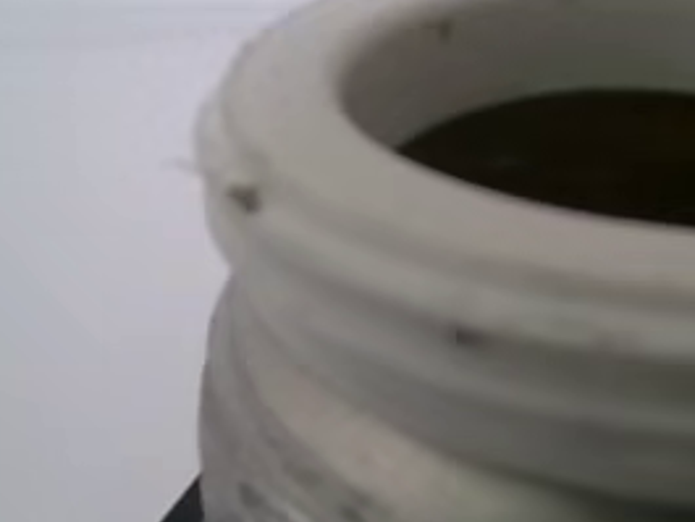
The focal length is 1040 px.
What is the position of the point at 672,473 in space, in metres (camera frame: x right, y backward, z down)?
(0.016, -0.051, 0.011)

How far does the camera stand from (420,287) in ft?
0.162

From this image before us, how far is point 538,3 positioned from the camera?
6.1 centimetres

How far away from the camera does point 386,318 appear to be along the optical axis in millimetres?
51

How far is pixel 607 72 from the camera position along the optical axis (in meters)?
0.062

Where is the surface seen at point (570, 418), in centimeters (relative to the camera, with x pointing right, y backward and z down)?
(1.1, -4.9, 0.8)

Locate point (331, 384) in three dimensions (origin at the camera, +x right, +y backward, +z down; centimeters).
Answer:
(-0.1, -5.5, 0.7)

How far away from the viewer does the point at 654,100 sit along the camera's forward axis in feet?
0.206

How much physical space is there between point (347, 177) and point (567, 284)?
1.3 cm

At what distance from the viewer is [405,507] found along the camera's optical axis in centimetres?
5.4

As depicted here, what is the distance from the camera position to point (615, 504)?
0.050m

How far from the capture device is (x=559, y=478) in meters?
0.052

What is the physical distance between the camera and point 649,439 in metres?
0.049
